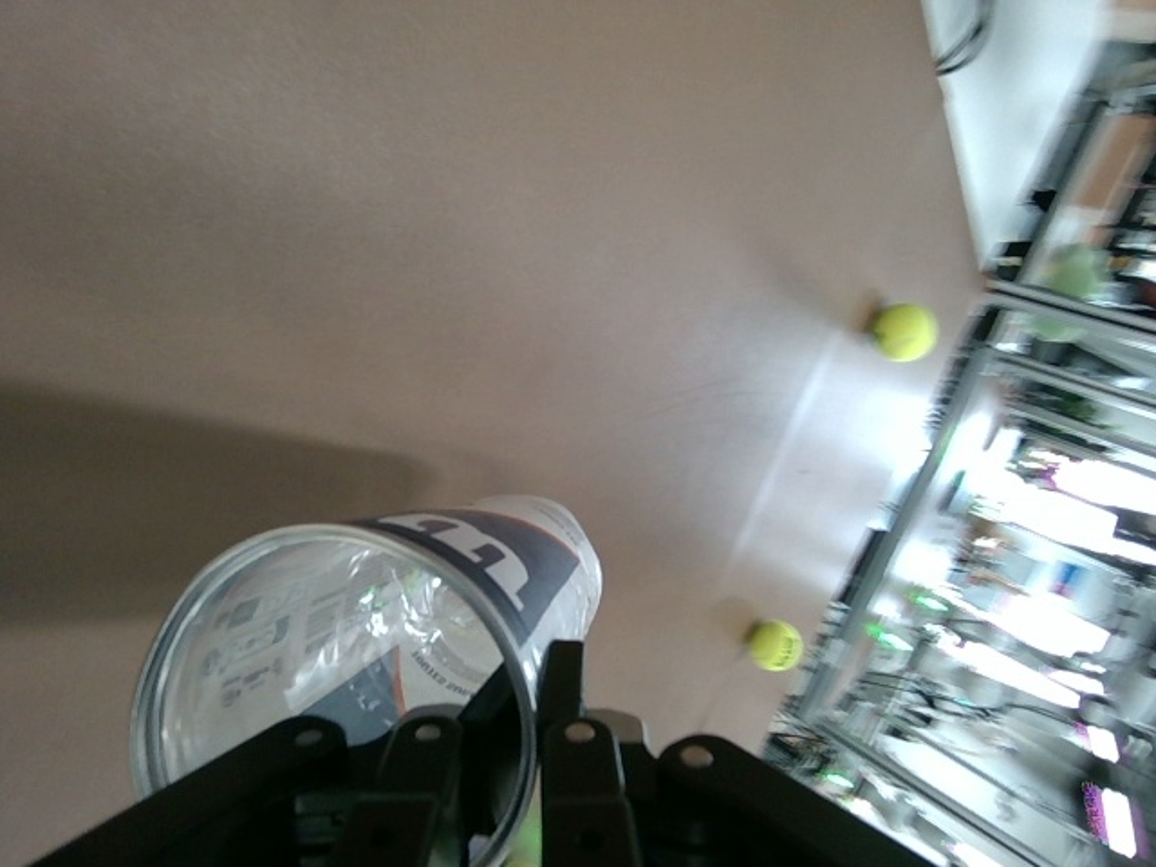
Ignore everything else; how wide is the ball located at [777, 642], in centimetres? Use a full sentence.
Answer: The real-world width of the ball located at [777, 642] is close to 7.2 cm.
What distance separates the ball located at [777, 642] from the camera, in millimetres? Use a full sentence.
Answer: The camera sees the ball located at [777, 642] at a depth of 931 mm.
